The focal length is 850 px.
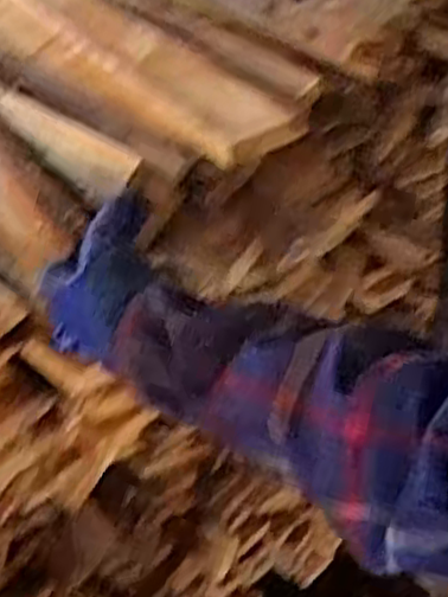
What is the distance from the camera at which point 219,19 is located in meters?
0.900

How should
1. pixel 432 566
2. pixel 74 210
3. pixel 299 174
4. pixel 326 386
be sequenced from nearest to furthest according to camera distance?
pixel 432 566, pixel 326 386, pixel 74 210, pixel 299 174

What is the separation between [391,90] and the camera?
77.5 centimetres

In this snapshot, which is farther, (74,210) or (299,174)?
(299,174)

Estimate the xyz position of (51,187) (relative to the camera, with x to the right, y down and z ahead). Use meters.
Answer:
(-0.136, -0.087, 0.681)

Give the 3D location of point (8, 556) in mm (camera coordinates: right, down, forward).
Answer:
(-212, 255, 836)

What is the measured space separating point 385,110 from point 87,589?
599mm

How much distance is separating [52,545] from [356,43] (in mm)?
566

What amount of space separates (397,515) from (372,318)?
2.100 ft

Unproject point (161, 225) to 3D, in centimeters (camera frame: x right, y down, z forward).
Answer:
(-4.9, -5.7, 67.7)

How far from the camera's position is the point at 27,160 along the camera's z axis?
2.312ft

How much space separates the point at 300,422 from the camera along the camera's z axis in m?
0.449

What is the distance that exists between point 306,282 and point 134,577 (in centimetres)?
37.3

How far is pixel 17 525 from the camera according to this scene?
2.685 feet

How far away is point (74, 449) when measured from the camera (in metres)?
0.757

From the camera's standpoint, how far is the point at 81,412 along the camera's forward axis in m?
0.706

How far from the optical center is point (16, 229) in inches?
26.55

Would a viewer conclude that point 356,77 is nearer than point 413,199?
Yes

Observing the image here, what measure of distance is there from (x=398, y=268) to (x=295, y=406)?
0.581 m

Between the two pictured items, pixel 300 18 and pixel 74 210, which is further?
pixel 300 18

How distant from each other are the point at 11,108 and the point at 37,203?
0.142 meters

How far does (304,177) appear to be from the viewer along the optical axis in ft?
2.512

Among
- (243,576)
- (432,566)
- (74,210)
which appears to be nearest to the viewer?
(432,566)
